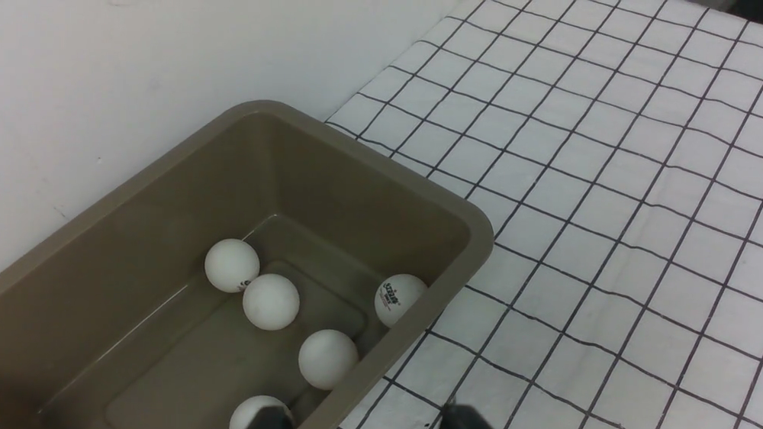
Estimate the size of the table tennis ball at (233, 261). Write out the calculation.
Actual size ≈ 3.9 cm
Edge pixels: (211, 284), (250, 246)
Size in the image = √((250 − 211)² + (284 − 246)²) = 54 px
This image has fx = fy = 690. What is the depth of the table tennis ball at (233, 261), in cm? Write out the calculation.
Depth = focal length × actual size / size in the image = 690 × 3.9 / 54 = 49.8 cm
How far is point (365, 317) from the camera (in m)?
0.50
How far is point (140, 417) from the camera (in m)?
0.47
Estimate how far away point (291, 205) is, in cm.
55.4
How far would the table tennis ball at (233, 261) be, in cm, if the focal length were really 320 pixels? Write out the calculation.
Depth = focal length × actual size / size in the image = 320 × 3.9 / 54 = 23.1 cm
